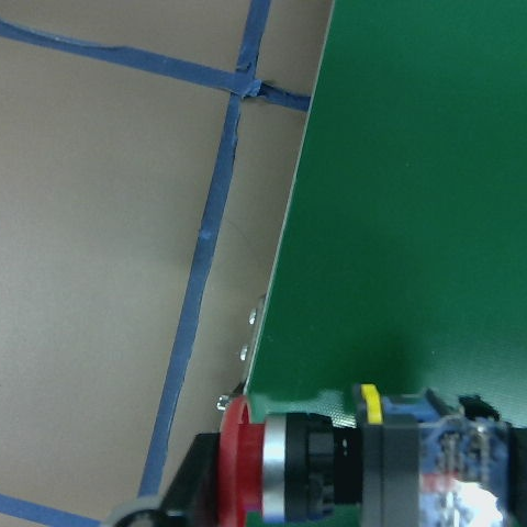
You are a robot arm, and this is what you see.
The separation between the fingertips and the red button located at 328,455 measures 2.7 cm.
